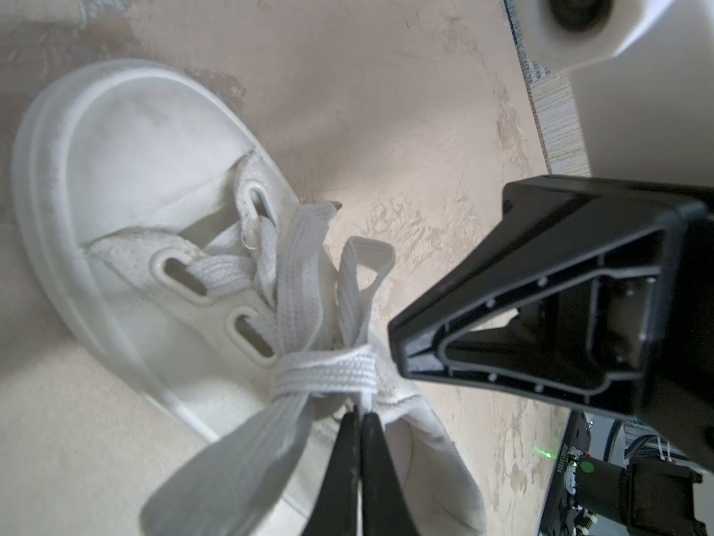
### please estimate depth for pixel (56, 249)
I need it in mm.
94 mm

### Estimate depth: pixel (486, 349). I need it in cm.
10.5 cm

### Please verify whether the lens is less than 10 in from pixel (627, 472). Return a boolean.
False

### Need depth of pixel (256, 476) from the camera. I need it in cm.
7.5 cm

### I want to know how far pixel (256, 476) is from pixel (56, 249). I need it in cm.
8.9 cm

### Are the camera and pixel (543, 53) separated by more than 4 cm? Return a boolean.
True

